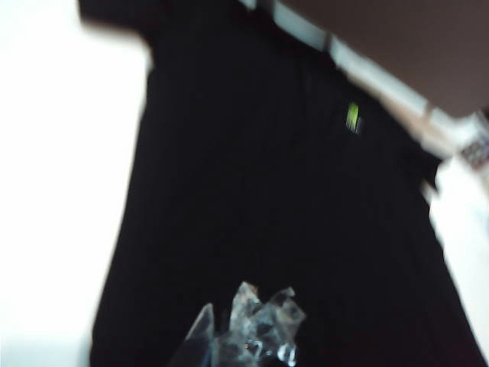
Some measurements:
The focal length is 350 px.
Horizontal alignment with the black fabric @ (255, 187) requires moving which way, left or right?
right
How much more must the gripper move forward for its fingers to be level with the black fabric? Measure in mm. No need to be exact.
247
